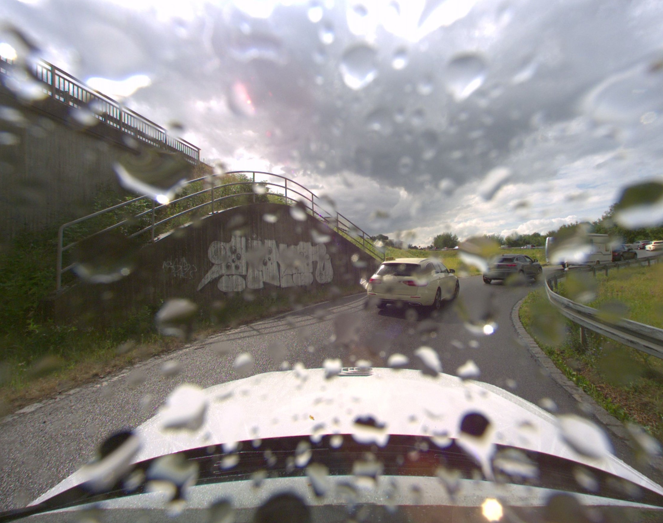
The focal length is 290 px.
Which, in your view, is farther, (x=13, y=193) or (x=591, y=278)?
(x=591, y=278)

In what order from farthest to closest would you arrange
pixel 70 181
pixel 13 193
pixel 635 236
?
pixel 635 236 > pixel 70 181 > pixel 13 193

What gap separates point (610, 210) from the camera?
64.5m

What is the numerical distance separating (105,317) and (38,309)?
1037 mm

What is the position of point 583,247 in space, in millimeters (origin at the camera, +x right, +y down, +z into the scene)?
(17938, -994, 19893)

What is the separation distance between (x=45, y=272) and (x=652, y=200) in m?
101

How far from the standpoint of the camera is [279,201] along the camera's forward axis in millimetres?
12701

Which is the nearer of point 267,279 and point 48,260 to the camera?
point 48,260

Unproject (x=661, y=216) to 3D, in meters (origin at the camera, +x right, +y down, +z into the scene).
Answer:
(67.05, -9.06, 55.93)

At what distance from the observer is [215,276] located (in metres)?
9.06

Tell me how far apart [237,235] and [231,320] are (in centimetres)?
376

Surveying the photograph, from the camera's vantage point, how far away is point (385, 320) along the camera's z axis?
740 cm

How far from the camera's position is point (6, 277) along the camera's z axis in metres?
5.96

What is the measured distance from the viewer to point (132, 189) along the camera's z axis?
37.6ft

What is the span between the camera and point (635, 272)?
1633cm

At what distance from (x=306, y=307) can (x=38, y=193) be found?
8588 mm

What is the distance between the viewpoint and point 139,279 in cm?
692

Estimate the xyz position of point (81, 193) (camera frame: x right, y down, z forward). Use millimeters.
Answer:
(-8388, -2273, 10148)

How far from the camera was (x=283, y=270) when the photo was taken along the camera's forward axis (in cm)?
1181

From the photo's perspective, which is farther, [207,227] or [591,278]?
[591,278]

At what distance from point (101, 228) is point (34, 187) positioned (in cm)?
328

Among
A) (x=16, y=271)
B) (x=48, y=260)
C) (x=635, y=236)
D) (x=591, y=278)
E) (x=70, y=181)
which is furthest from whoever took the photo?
(x=635, y=236)

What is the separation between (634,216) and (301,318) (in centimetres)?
8733
